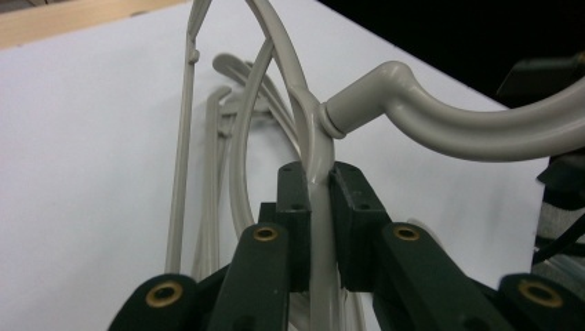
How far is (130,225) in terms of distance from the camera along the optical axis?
0.21m

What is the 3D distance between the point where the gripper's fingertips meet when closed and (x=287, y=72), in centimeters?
6.8

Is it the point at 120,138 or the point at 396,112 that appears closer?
the point at 396,112

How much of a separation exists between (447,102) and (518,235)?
0.19 meters

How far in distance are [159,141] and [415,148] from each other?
265 millimetres

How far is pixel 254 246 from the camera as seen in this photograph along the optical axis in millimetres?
67

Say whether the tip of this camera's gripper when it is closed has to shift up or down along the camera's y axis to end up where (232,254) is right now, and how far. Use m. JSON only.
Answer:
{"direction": "down", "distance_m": 0.057}

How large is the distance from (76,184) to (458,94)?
0.46 m

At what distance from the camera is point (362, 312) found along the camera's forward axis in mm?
207

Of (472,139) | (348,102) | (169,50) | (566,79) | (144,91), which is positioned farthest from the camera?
(169,50)

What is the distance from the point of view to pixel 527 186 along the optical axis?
338mm

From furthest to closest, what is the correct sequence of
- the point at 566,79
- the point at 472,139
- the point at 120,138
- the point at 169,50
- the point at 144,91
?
1. the point at 169,50
2. the point at 144,91
3. the point at 120,138
4. the point at 566,79
5. the point at 472,139

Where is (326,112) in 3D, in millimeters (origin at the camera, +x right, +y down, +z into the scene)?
(14, -21, 120)

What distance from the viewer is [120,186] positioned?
22.7cm

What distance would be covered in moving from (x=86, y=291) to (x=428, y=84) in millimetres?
442

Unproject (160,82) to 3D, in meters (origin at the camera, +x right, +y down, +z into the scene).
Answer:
(-0.135, -0.086, 0.305)

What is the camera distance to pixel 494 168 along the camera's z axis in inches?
13.51

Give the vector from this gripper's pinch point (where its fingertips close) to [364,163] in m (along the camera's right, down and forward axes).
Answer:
(0.063, -0.010, 0.189)

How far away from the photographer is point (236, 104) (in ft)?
0.94

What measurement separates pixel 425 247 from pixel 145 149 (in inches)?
9.58

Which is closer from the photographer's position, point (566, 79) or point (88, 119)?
point (566, 79)

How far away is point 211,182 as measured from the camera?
9.43 inches

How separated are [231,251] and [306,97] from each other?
13.4 centimetres

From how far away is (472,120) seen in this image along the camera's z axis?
0.08 m

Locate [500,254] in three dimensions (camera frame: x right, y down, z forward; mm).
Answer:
(190, 81, 271)

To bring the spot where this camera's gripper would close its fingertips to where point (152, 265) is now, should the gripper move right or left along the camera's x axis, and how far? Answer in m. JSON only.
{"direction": "left", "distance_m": 0.103}

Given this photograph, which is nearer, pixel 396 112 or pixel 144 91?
pixel 396 112
